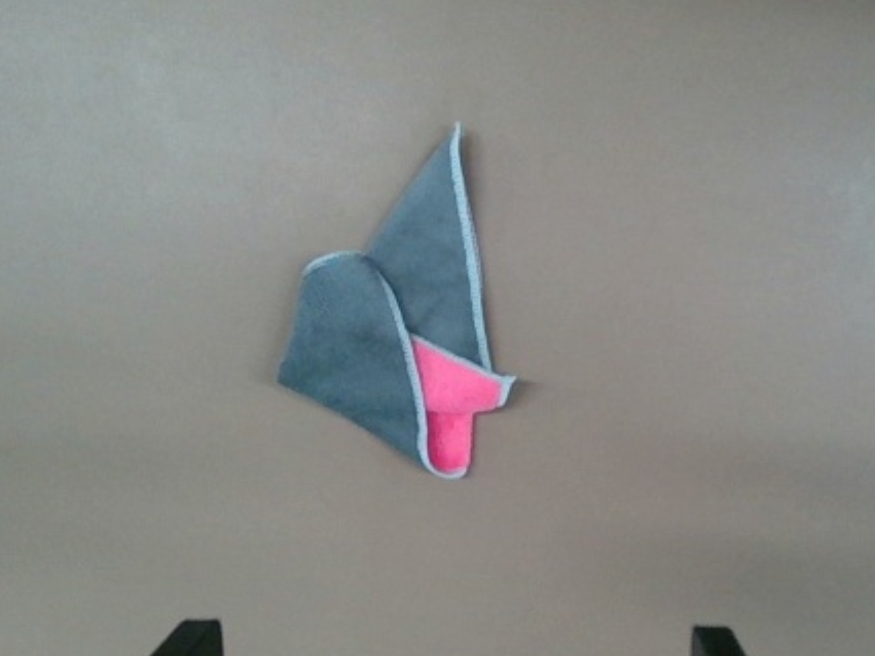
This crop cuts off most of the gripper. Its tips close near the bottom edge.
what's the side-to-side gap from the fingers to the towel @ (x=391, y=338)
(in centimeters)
7.0 cm left
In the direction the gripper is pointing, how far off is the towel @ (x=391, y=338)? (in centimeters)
38.2 cm
